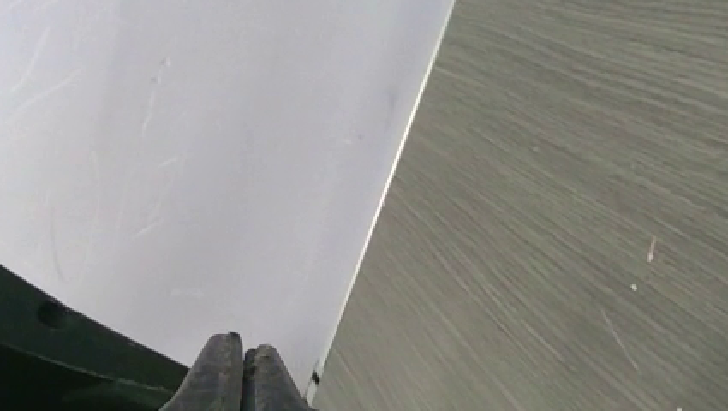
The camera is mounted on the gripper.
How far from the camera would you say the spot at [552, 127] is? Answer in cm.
Roughly 40.2cm from the viewpoint.
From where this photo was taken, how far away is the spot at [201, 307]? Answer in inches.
25.3in from the camera.
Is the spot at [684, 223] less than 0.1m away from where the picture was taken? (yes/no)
No.
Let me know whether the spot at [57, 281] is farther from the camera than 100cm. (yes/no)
No.
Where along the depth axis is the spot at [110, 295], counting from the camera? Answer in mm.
608mm, roughly.
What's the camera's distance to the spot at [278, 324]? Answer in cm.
Roughly 67.4cm from the viewpoint.
